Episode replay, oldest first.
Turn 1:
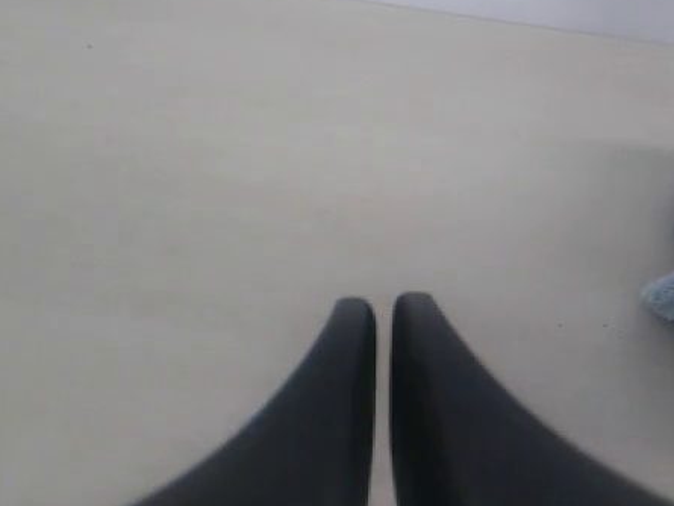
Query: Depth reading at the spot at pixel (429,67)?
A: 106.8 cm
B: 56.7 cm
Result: B
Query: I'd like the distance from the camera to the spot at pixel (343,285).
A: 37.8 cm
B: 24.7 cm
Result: A
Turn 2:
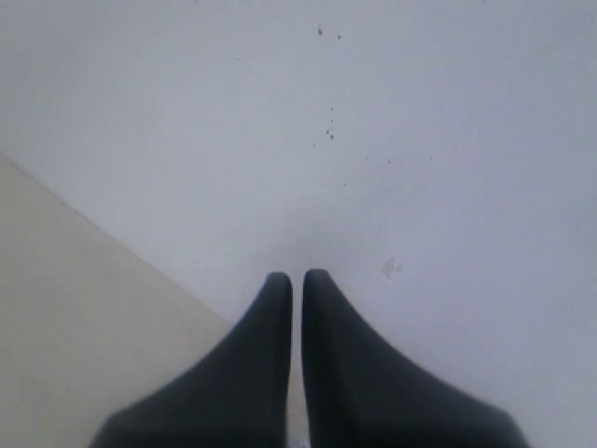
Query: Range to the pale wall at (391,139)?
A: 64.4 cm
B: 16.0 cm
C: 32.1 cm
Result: A
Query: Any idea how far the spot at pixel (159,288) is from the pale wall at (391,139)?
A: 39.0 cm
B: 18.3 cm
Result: A
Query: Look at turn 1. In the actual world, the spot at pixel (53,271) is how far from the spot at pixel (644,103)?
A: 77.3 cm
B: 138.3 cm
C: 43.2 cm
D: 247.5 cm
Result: C
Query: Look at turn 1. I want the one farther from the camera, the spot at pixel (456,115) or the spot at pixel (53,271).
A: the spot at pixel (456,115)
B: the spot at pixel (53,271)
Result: A
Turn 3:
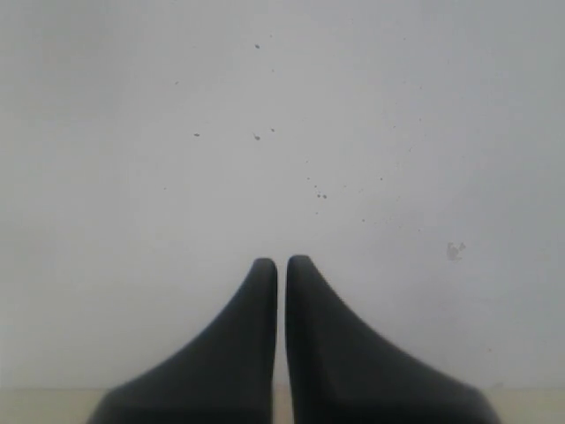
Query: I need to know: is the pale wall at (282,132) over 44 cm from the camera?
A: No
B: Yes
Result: B
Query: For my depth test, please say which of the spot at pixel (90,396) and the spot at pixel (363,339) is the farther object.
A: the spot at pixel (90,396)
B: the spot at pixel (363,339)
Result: A
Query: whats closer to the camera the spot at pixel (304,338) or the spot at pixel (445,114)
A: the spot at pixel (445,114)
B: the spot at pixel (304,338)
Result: B
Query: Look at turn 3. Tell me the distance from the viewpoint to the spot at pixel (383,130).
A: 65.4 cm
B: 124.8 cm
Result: A
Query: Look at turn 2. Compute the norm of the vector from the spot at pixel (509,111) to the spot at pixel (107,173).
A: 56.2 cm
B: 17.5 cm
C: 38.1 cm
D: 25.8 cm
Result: A
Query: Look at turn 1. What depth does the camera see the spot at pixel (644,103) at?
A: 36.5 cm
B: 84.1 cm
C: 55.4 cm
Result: C
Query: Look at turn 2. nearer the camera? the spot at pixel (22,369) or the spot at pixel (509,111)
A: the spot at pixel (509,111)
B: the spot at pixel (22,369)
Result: B
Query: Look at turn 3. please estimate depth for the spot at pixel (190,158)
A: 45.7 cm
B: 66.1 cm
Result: B
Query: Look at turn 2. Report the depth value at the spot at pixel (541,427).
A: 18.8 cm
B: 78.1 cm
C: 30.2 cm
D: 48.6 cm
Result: B
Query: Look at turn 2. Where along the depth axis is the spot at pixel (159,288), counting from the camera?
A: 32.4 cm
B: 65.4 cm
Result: B
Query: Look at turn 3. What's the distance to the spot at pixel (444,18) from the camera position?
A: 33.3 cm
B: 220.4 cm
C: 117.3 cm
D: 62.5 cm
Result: D
